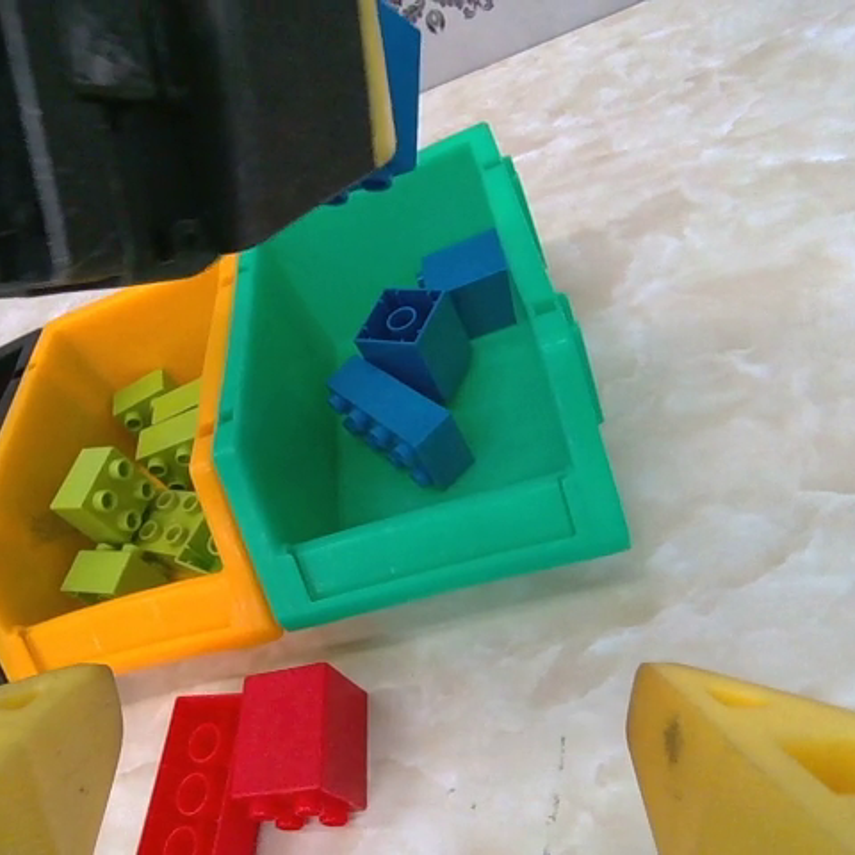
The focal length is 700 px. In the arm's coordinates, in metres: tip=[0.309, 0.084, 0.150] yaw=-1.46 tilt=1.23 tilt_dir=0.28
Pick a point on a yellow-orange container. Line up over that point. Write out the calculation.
Yellow-orange container: pixel (157, 615)
Going straight down, the gripper lands: below the picture
Offset right in the picture ≈ -0.132 m
Offset up in the picture ≈ 0.087 m
Picture right, in the arm's axes = (cos(yaw), sin(yaw)) = (cos(-1.46), sin(-1.46)) = (0.111, -0.994)
Picture up, in the arm's axes = (-sin(yaw), cos(yaw)) = (0.994, 0.111)
Move = offset right × picture right + offset up × picture up = -0.132 × (0.111, -0.994) + 0.087 × (0.994, 0.111) = (0.072, 0.141) m
New position = tip + move = (0.309, 0.084) + (0.072, 0.141) = (0.381, 0.225) m
Distance to move = √(0.072² + 0.141²) = 0.158 m
Already lined up (within 0.02 m)? 0.158 ≥ 0.02, so no
